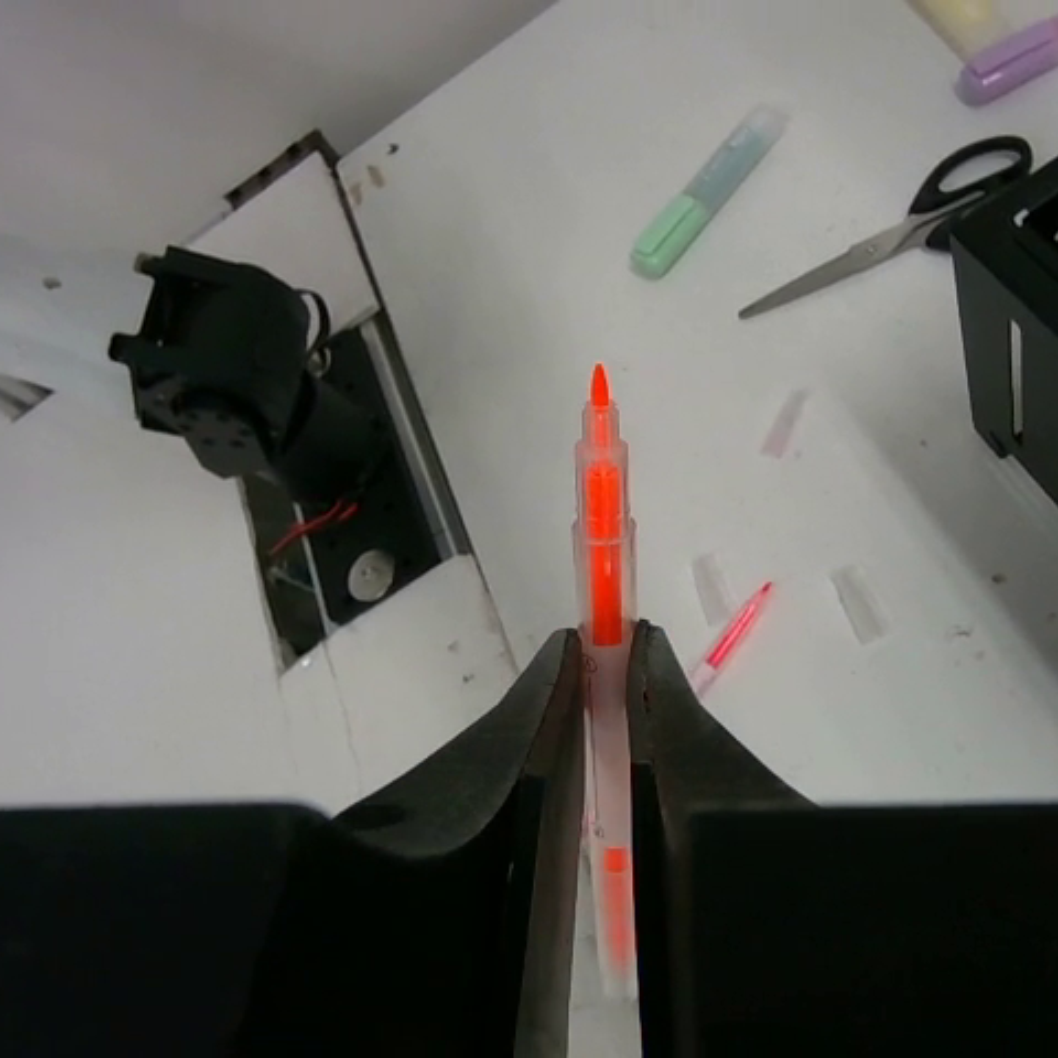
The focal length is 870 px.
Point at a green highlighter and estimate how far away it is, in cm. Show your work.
Pixel: (671, 232)
Edges: (637, 273), (775, 109)
Span in the image = √((775 − 637)² + (273 − 109)²) = 214 px
Physical span ≈ 12.5 cm
Distance from the camera = focal length × physical span ÷ span in the image = 870 × 12.5 ÷ 214 = 50.8 cm
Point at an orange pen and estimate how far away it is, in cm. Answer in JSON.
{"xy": [602, 534], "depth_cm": 12.9}
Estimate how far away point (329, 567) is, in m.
0.491
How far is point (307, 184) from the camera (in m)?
0.651
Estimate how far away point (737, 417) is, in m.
0.426
